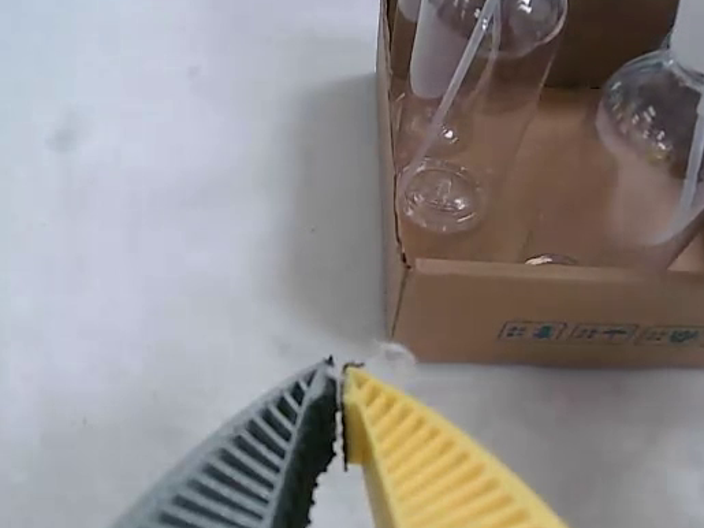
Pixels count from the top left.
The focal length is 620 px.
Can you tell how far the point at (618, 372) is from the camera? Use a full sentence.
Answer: Relative to the camera, the point at (618, 372) sits at a depth of 27.0 cm.
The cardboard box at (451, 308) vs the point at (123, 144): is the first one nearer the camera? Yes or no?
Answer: yes
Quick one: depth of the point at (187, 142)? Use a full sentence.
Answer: Relative to the camera, the point at (187, 142) sits at a depth of 33.4 cm.
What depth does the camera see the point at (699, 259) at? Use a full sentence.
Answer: Looking through the camera, the point at (699, 259) is about 30.6 cm away.
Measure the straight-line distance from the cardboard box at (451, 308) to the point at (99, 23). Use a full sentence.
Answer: The vector from the cardboard box at (451, 308) to the point at (99, 23) has a length of 30.1 cm.
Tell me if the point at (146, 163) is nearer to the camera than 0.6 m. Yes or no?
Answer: yes
